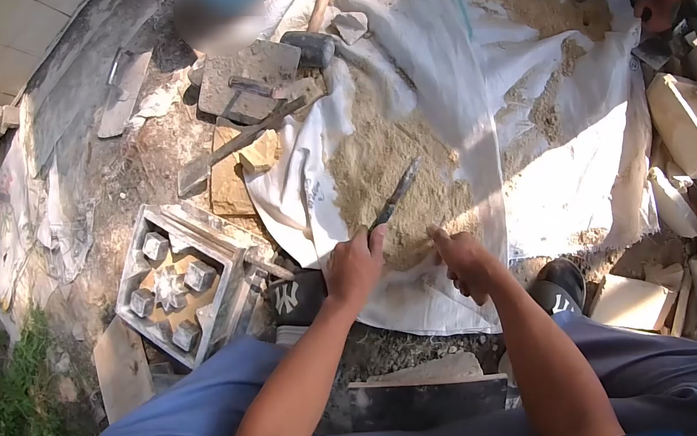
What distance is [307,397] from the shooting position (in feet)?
1.279

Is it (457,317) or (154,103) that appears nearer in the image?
(457,317)

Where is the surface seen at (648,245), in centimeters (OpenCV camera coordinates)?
(63.7, 3.7, 55.2)

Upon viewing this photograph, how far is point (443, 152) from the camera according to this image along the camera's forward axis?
0.617m

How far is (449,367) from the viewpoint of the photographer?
1.774 feet

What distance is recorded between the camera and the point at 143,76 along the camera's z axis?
2.412ft

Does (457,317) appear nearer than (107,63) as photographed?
Yes

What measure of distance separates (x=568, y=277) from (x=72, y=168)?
1.259 m

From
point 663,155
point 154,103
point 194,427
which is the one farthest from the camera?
point 154,103

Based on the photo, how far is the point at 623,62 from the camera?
1.635 feet

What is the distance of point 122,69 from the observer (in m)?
0.760

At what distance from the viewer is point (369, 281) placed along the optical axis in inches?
20.28

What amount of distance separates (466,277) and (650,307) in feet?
1.455

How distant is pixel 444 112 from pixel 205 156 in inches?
18.40

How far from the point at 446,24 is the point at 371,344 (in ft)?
2.060

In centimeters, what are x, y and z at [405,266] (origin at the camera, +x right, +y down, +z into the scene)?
(9.9, 8.3, 60.7)

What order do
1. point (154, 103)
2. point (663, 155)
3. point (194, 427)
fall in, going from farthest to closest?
point (154, 103) > point (663, 155) > point (194, 427)

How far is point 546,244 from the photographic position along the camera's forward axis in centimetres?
57.2

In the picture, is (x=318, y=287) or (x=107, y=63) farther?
(x=107, y=63)

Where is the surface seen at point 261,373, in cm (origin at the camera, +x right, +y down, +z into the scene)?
(-12.6, 21.7, 45.5)

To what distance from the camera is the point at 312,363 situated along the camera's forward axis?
16.38 inches

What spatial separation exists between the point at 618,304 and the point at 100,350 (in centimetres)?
122.1

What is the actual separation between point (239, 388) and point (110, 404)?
0.512 m
